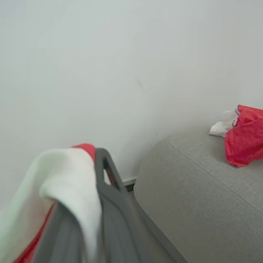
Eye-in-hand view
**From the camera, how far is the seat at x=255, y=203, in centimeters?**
50.7 centimeters.

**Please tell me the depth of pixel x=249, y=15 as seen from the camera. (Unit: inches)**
33.0 inches.

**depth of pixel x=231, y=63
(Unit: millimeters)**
908 millimeters.

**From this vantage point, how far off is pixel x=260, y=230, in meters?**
0.479 meters.

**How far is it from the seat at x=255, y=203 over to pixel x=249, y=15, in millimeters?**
638 millimeters.

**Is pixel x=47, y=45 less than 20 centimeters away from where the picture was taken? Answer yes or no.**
No.

